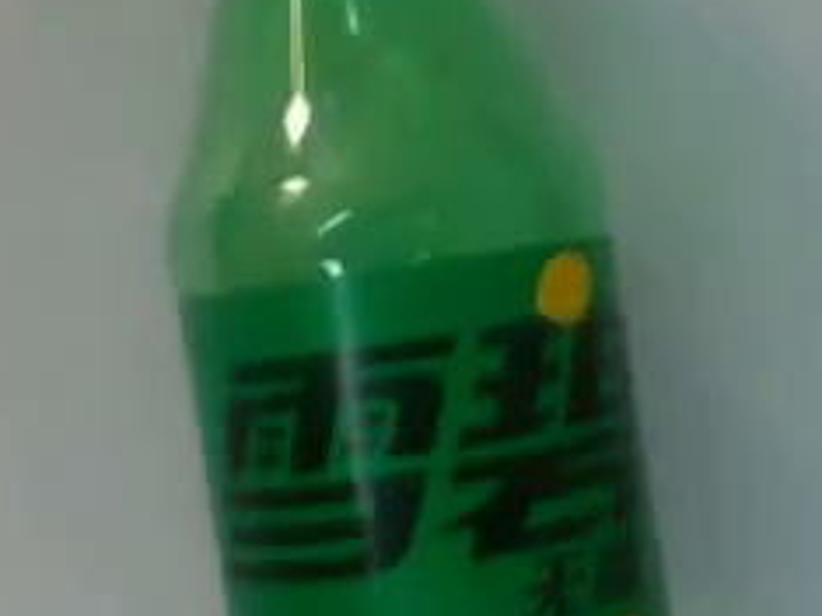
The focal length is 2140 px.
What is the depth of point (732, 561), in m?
0.339
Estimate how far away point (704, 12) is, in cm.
34.3
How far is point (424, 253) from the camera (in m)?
0.277
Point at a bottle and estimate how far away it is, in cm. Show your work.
Location: (390, 253)
Edge pixels: (195, 372), (616, 302)
Size in the image = sqrt((616 - 195)^2 + (372 - 302)^2) = 427 px
Real size: about 5.7 cm
Depth = focal length * real size / size in the image = 2140 * 5.7 / 427 = 28.6 cm
